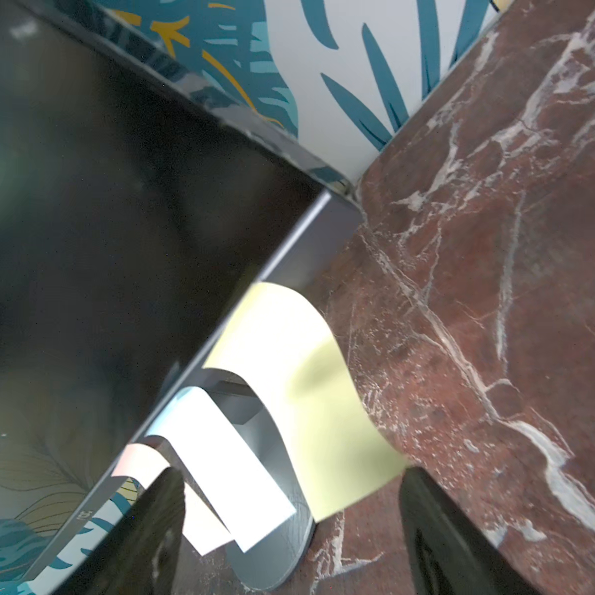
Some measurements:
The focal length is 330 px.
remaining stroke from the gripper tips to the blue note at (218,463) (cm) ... 4.2
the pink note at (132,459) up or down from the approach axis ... down
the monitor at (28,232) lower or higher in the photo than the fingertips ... higher
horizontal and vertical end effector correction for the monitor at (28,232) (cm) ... 6.9 to the left; 6.2 up
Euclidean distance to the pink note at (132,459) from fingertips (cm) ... 14.4
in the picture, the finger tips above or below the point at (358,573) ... above
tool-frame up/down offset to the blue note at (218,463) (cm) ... 4.7 down
